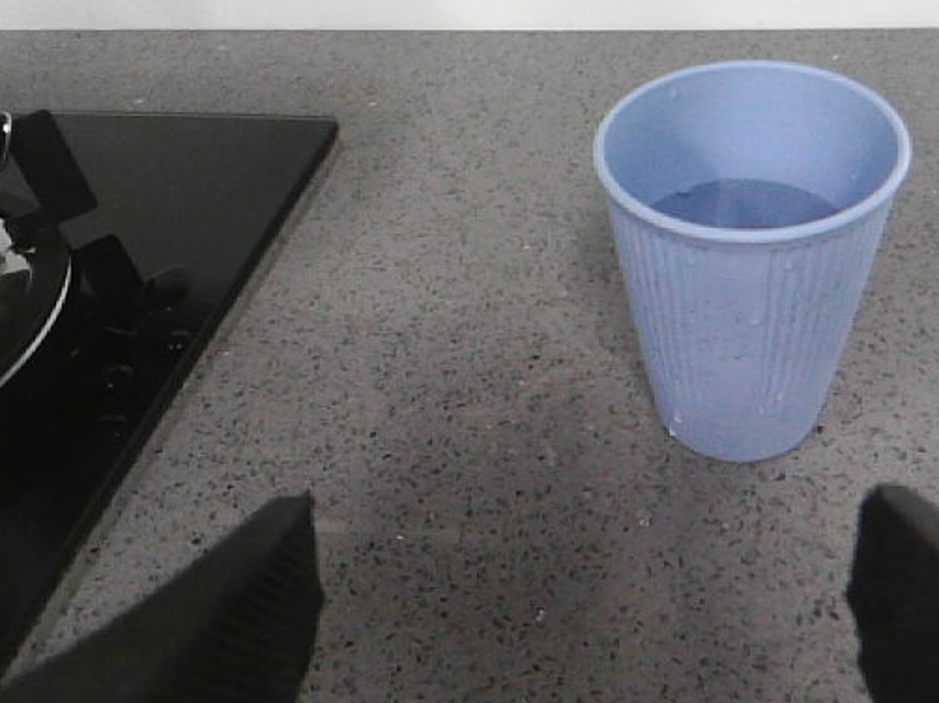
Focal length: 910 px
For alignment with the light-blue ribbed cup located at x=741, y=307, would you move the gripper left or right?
right

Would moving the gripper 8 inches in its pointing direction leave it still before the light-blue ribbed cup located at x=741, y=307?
no

